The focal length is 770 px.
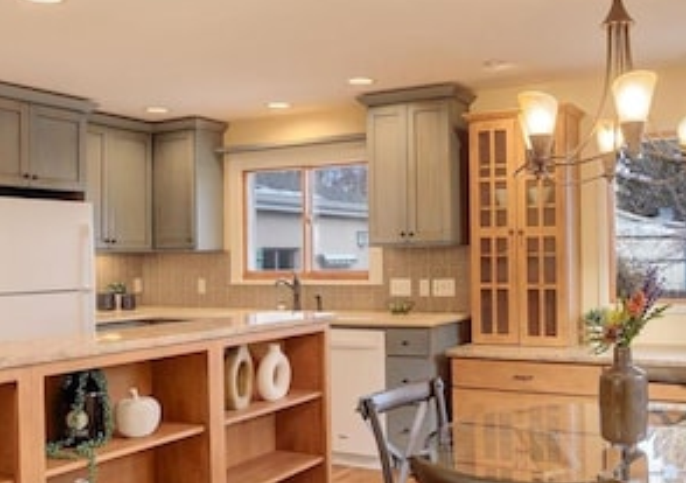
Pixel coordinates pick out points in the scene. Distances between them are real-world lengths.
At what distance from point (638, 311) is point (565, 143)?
7.77 feet

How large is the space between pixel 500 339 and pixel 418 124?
1392mm

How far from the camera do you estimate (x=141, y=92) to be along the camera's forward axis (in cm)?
503

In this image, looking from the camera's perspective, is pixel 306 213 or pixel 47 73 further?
pixel 306 213

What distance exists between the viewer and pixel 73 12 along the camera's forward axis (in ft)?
11.5

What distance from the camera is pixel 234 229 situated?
5.94 metres

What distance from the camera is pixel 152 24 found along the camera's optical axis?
3.66m

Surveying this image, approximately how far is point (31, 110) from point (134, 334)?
8.94 feet

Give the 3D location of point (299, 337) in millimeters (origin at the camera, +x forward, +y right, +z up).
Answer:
(3347, -174, -417)

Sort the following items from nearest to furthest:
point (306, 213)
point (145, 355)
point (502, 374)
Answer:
point (145, 355) → point (502, 374) → point (306, 213)

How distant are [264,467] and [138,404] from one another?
77 centimetres

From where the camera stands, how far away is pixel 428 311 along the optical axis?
500 cm

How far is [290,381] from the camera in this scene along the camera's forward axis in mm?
3316

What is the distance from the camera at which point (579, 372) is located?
12.8 ft

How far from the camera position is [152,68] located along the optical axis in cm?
446

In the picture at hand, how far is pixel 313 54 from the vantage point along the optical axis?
162 inches

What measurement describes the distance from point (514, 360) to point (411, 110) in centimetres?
166

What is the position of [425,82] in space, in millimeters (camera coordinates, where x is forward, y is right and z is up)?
(4648, 512, 943)

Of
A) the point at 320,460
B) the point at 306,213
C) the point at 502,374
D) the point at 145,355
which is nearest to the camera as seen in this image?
the point at 145,355

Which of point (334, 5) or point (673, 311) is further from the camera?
point (673, 311)

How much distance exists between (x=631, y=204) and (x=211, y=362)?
111 inches

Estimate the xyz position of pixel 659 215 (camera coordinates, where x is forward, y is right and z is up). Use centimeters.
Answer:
(434, 186, 15)

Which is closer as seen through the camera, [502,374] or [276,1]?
[276,1]
